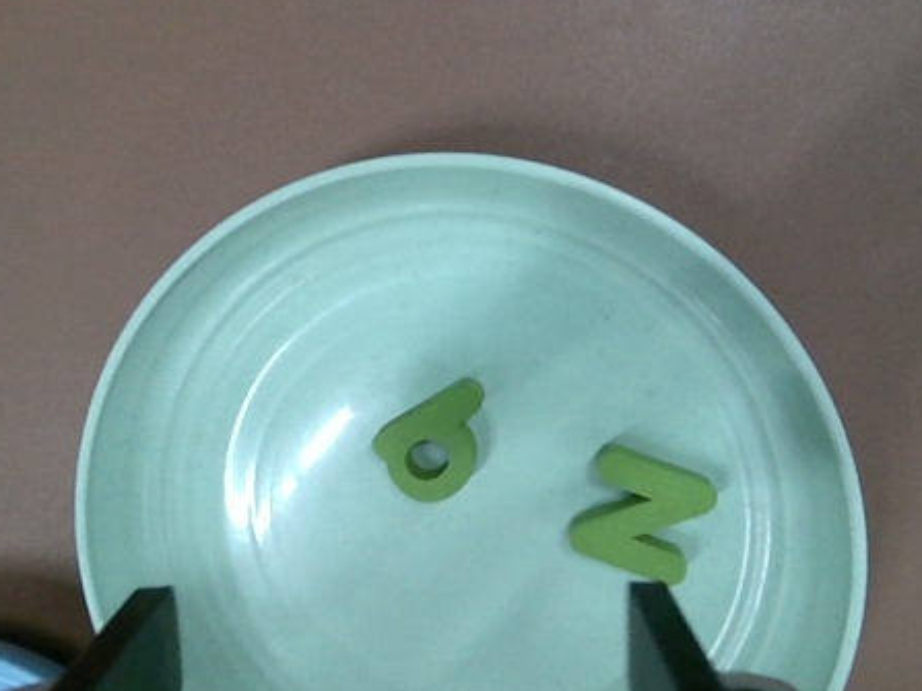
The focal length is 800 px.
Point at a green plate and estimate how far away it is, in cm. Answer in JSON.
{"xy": [397, 642], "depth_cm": 22.6}
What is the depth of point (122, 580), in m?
0.217
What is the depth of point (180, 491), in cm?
22.4
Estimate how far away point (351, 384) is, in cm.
21.8
